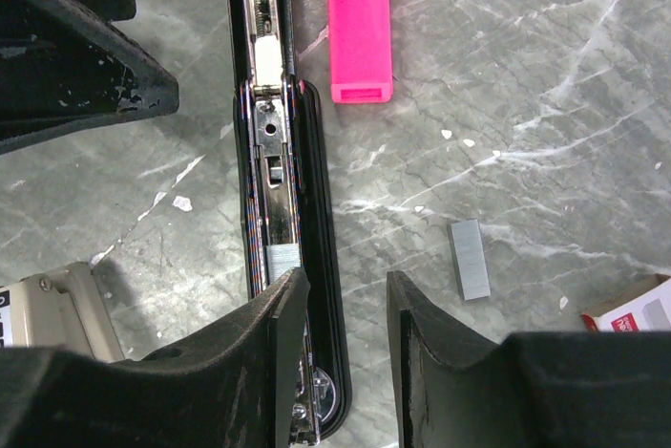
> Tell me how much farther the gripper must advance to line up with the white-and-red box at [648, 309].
Moving straight along its axis, the tool tip reaches the level of the white-and-red box at [648, 309] after 0.5 cm.
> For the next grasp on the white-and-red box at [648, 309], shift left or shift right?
The lateral correction needed for the white-and-red box at [648, 309] is to the right.
